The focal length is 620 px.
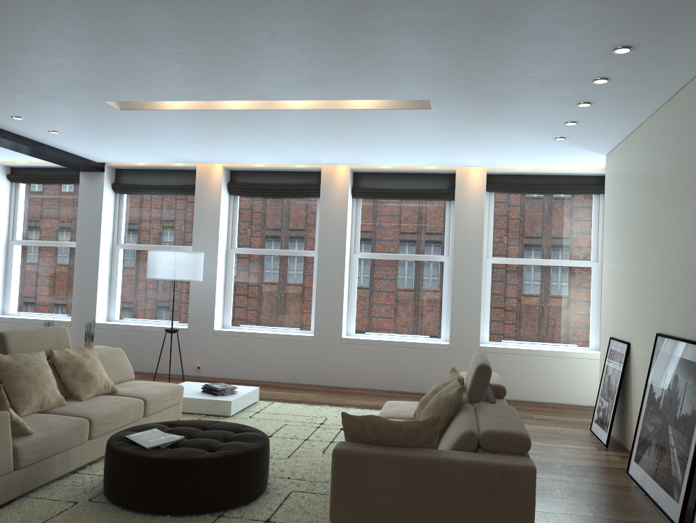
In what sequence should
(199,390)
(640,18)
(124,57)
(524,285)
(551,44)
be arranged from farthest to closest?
(524,285) > (199,390) > (124,57) > (551,44) > (640,18)

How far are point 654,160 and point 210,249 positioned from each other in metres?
5.83

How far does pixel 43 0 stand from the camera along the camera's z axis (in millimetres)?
3632

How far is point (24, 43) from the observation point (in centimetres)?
435

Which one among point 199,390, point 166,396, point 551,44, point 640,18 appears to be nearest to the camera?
point 640,18

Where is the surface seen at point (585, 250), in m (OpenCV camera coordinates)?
(3.18, -0.15, 8.28)

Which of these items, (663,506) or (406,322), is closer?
(663,506)

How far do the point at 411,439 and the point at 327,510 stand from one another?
3.29 ft

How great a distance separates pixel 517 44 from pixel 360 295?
522 cm

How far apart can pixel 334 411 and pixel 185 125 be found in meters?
3.44

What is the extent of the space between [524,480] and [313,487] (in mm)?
1738

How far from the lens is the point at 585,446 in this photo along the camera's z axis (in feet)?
18.9

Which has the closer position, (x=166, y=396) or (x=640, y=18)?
(x=640, y=18)

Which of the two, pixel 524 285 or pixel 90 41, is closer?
pixel 90 41

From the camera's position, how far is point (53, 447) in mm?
4021

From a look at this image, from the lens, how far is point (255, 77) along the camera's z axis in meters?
4.86

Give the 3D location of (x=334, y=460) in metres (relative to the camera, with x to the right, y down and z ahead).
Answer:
(-0.07, 1.00, 3.12)

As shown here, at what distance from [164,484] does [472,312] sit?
17.5 feet

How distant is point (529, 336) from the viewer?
8.32 metres

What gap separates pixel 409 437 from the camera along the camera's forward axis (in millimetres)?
3159

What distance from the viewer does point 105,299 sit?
30.5 feet

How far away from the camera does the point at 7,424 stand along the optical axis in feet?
11.9

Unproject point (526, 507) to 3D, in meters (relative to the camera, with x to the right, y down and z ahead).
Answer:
(0.85, 1.17, 2.95)
